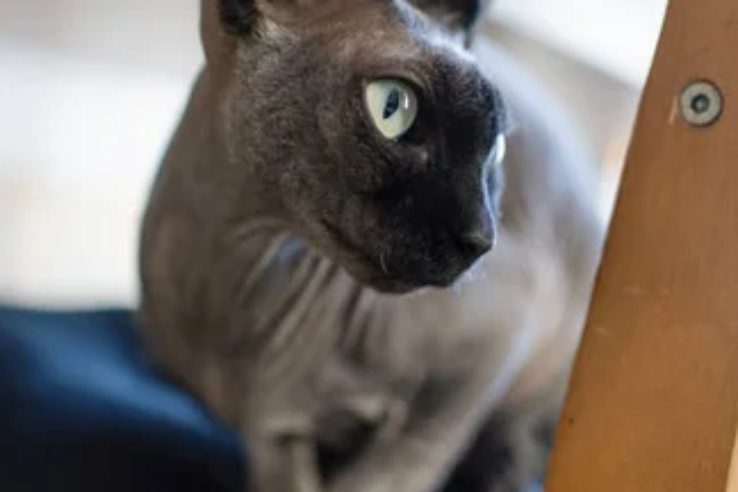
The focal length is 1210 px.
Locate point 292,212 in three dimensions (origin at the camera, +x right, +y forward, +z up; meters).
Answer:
(-0.04, 0.64, 0.02)

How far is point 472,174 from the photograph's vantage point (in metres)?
0.60

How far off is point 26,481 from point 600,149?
2.00 feet

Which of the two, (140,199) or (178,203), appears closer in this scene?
(178,203)

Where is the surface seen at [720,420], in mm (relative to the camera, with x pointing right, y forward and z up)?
(145, 505, -72)

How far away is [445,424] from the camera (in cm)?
79

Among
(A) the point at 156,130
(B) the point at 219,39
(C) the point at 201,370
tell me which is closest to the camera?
(B) the point at 219,39

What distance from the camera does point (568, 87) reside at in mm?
1163

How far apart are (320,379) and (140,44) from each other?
633 mm

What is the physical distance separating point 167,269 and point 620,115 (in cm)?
45

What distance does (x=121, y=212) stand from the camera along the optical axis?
1839 mm

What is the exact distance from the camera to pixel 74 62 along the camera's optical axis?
1.52 metres

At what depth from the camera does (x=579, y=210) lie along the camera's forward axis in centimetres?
90

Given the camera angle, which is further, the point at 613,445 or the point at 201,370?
the point at 201,370

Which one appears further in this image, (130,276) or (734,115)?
(130,276)

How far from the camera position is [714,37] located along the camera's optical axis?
50cm

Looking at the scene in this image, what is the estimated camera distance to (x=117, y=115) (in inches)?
65.8

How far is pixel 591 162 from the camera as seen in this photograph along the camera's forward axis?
1.05 m

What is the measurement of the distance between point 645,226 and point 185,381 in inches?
17.5

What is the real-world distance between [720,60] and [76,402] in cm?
59

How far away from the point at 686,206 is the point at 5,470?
539 millimetres

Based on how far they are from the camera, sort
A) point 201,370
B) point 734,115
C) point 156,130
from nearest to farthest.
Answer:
point 734,115 < point 201,370 < point 156,130

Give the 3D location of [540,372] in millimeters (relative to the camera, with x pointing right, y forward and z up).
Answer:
(126, 899, -93)
